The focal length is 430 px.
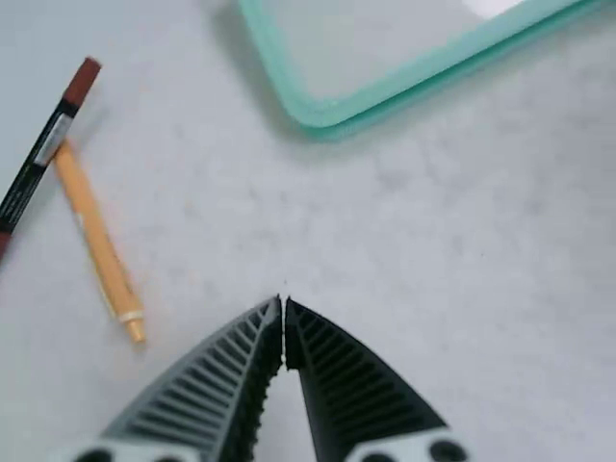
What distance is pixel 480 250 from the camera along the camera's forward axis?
187 mm

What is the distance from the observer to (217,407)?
88 millimetres

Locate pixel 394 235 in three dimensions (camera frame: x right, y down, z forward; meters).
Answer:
(0.039, 0.001, 0.198)

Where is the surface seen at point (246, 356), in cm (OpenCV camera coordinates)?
(-1.5, 2.9, 10.3)

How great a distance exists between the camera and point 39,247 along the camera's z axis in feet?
0.821

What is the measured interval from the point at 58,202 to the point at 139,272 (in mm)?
74

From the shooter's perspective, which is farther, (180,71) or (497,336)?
(180,71)

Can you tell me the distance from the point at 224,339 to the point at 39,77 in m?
0.263

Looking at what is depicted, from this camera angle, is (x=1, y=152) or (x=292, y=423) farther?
(x=1, y=152)

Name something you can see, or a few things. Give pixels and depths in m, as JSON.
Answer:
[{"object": "red-and-black pen", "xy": [38, 159], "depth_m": 0.240}, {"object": "yellow pen", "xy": [97, 242], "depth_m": 0.231}, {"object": "pouch", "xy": [327, 110], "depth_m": 0.214}]

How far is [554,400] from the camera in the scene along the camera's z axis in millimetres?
168

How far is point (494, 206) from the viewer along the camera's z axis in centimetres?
18.9

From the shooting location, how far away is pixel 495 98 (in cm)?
19.9

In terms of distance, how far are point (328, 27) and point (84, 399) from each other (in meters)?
0.228

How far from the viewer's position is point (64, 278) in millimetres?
240

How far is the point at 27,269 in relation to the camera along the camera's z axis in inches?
9.80

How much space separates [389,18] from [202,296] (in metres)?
0.167
